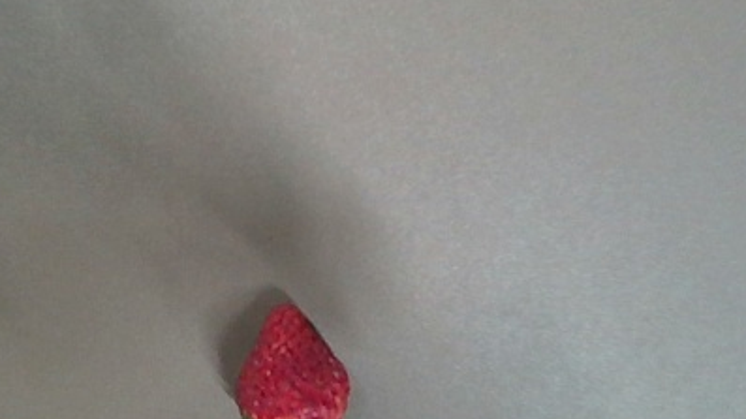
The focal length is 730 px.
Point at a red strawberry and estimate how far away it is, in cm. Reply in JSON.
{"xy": [294, 387], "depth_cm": 19.1}
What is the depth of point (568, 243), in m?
0.21
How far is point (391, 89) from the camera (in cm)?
19.8
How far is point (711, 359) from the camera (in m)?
0.22
